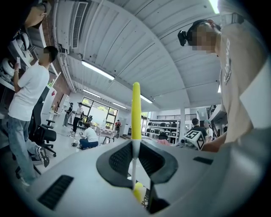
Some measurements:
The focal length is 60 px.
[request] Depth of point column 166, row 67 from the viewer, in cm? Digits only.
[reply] 158
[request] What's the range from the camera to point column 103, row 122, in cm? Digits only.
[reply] 452
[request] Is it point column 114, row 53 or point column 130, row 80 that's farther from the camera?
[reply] point column 130, row 80
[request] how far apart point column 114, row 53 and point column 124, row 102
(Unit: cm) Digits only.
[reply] 338
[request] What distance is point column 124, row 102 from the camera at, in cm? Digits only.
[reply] 463
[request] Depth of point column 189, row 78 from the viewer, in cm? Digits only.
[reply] 161
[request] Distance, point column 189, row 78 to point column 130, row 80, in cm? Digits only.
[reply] 219
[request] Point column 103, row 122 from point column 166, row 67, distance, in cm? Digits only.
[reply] 495
